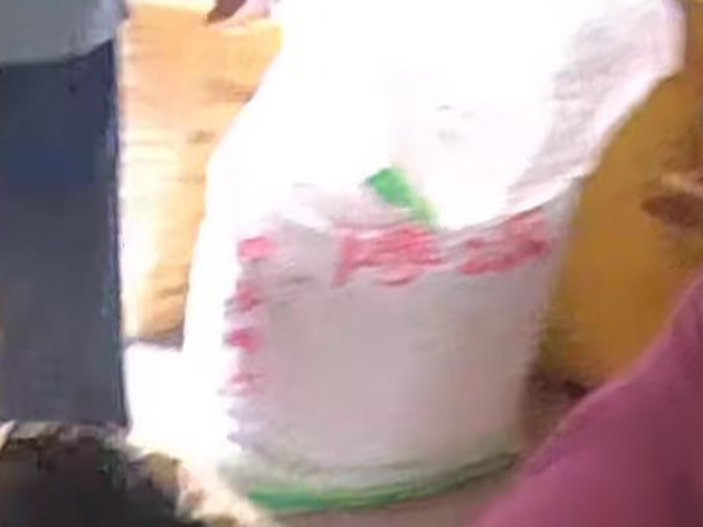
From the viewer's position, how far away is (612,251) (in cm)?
169.9

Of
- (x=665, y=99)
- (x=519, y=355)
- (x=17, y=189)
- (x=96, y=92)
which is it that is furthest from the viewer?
(x=519, y=355)

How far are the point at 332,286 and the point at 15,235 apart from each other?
1.264ft

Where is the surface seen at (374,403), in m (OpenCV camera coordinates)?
(0.034, 0.197, 1.704)

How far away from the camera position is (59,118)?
4.241ft

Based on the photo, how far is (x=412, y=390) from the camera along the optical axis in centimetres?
171.2

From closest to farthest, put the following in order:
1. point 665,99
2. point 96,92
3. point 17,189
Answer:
point 96,92 < point 17,189 < point 665,99

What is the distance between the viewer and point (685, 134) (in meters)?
1.649

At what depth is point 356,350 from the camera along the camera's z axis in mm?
1612

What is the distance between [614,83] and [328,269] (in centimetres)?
41.7

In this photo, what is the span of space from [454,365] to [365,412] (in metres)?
0.144

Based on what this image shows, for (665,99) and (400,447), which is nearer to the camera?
(665,99)

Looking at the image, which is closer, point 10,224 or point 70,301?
point 10,224

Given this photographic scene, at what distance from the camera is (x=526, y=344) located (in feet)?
5.684

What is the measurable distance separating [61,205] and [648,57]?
718 mm

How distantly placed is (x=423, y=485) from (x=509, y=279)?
301 mm

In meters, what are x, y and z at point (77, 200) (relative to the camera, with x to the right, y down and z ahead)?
(-0.327, -0.077, 1.444)

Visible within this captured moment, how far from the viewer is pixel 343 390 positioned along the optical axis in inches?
64.97

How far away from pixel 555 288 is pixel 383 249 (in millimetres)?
318

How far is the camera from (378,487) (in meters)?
1.599

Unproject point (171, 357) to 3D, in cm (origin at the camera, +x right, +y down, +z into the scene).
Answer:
(-30.8, 16.0, 208.3)

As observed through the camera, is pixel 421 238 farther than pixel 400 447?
No

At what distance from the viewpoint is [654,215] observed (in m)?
1.699
